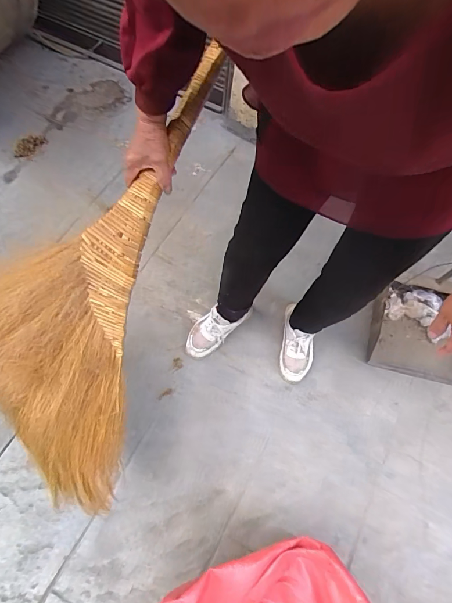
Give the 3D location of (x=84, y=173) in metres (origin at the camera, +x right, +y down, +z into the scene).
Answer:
(-0.496, -0.442, 1.226)

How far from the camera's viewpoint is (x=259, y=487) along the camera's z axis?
867 millimetres

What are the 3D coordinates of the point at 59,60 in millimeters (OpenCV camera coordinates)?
(-657, -942, 1409)

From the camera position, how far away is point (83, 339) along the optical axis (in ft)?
1.893

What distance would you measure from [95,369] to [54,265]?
7.51 inches

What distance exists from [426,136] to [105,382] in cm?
54.2

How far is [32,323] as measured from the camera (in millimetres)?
555

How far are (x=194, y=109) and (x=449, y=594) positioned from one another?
116.8 cm

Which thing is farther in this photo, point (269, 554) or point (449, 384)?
point (449, 384)

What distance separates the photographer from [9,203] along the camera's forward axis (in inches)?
46.85

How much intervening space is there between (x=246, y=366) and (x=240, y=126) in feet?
2.905

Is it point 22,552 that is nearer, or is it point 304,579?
point 304,579

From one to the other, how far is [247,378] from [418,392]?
502mm

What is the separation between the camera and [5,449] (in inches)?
32.84

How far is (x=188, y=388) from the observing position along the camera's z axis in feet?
3.123

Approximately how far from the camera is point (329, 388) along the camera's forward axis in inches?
39.28

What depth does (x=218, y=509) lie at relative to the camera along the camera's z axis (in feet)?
2.736

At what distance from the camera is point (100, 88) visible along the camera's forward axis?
1.418 meters

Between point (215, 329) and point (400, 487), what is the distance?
642 mm

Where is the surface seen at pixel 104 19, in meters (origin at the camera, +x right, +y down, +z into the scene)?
(-0.481, -1.099, 1.425)

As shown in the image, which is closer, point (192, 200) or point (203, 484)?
point (203, 484)

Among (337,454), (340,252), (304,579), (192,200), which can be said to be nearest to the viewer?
(304,579)

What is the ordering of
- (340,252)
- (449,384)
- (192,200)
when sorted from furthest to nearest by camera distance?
(192,200) > (449,384) > (340,252)
